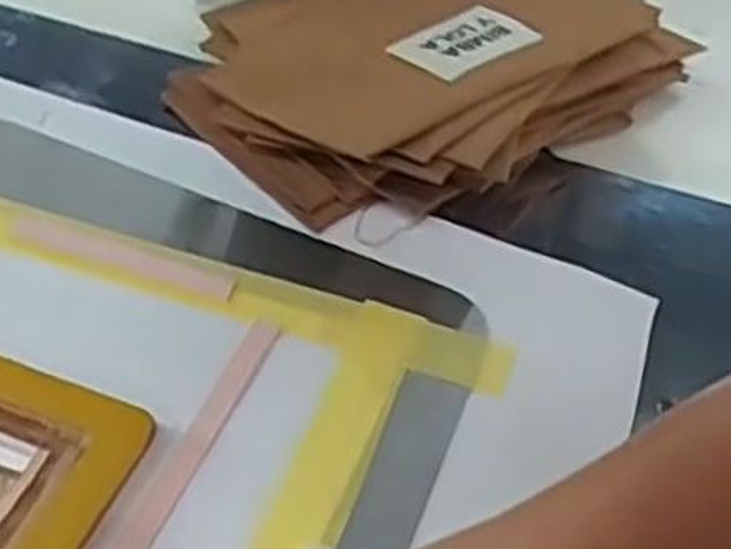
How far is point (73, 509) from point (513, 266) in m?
0.192

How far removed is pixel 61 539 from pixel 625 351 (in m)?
0.217

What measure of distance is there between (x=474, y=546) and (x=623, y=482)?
44 millimetres

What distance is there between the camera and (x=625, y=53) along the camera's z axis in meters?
0.493

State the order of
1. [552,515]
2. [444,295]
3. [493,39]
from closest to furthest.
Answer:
[552,515] < [444,295] < [493,39]

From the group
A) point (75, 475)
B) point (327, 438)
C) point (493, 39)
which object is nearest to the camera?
point (75, 475)

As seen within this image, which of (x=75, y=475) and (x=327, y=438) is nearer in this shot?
(x=75, y=475)

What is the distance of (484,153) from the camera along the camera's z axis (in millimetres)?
427

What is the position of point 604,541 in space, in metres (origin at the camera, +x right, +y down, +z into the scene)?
(0.061, 0.068, 0.281)

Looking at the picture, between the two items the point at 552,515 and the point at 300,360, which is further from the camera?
the point at 300,360

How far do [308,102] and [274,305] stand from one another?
9.9 cm

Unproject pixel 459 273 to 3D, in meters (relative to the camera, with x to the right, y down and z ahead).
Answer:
(0.037, 0.000, 0.431)

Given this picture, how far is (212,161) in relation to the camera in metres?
0.472

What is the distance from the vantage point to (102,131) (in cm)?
48.3

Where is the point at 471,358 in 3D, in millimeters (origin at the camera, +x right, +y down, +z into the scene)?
(38, 30, 398)

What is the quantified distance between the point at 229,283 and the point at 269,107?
83 mm

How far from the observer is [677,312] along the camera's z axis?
1.606ft

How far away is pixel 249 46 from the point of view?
492 millimetres

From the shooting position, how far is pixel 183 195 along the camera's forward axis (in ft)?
1.514

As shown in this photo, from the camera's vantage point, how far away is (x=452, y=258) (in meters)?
0.437

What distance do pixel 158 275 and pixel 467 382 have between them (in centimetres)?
12.4

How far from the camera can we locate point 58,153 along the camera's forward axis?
1.563ft
